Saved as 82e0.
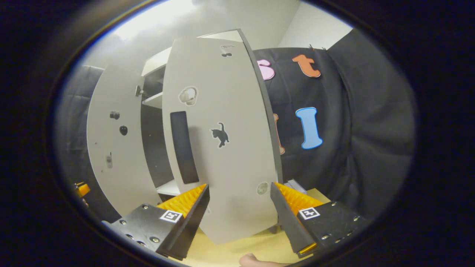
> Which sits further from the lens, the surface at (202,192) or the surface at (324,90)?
The surface at (324,90).
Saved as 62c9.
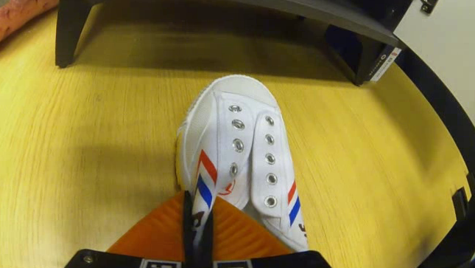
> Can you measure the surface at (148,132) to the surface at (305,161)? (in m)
Approx. 0.163 metres.
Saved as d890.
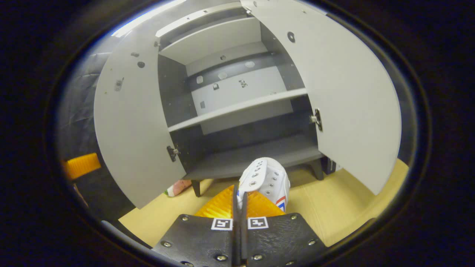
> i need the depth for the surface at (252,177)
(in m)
Approx. 0.145 metres.
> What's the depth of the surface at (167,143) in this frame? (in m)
Approx. 0.348 metres.
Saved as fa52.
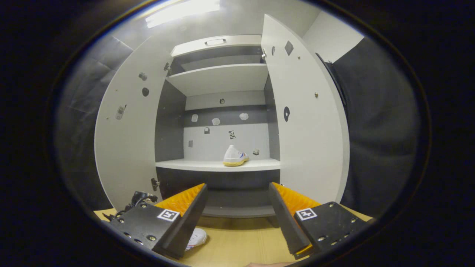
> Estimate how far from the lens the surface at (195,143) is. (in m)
Approx. 0.674 metres.
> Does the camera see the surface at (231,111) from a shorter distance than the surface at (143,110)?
No.
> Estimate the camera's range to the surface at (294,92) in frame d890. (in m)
Approx. 0.271 metres.
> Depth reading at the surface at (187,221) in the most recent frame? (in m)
Approx. 0.065 metres.
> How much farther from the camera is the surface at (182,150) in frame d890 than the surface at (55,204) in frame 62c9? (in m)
0.281 metres.
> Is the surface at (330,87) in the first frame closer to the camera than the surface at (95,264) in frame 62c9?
No.
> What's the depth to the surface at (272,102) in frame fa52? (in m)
Approx. 0.473 metres.
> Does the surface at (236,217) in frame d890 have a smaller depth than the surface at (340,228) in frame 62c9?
Yes.
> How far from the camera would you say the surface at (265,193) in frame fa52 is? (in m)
Approx. 0.499 metres.
